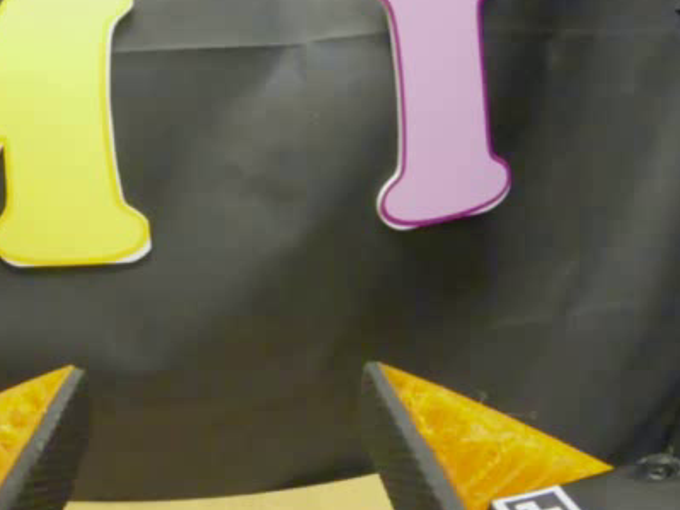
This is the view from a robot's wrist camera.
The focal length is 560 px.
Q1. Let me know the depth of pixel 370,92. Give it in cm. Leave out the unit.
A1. 51.7

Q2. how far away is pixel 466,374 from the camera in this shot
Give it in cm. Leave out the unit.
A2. 65.8

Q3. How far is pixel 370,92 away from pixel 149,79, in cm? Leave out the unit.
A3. 21.8

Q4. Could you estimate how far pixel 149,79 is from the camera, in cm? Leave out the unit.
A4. 46.8

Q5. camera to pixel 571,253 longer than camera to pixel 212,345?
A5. yes

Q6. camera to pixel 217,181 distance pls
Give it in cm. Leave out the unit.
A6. 50.2

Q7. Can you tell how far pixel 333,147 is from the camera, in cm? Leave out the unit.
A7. 52.2

